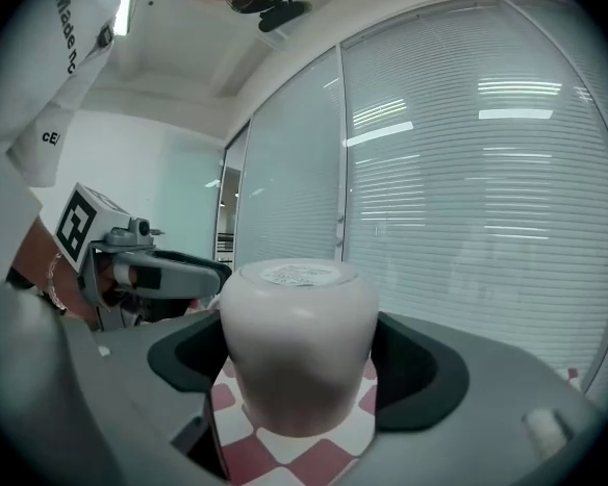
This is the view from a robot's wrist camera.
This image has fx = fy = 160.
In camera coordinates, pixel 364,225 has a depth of 566 millimeters.
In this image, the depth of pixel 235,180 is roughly 2313 millimeters.
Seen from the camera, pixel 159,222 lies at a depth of 1569 millimeters.
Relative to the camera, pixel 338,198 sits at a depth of 623 millimeters.
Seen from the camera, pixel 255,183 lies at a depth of 1183 millimeters.
